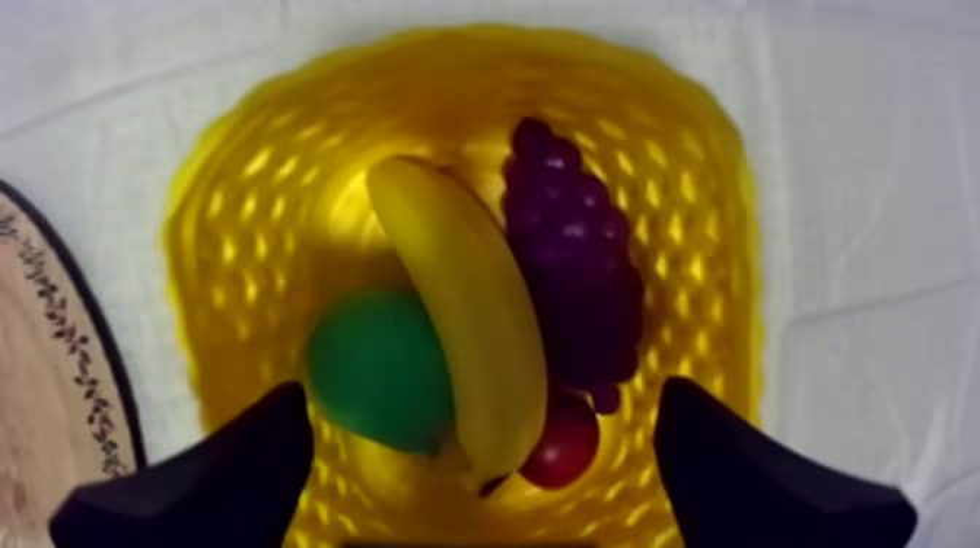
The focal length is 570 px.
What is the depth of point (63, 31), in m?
0.214
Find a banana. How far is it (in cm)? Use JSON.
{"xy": [464, 321], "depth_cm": 19.0}
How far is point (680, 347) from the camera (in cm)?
21.5
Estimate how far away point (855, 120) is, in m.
0.261
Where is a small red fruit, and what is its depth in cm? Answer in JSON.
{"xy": [565, 443], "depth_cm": 22.6}
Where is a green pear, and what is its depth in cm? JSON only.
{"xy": [374, 368], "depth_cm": 19.8}
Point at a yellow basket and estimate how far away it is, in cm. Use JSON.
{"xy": [234, 219], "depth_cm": 16.3}
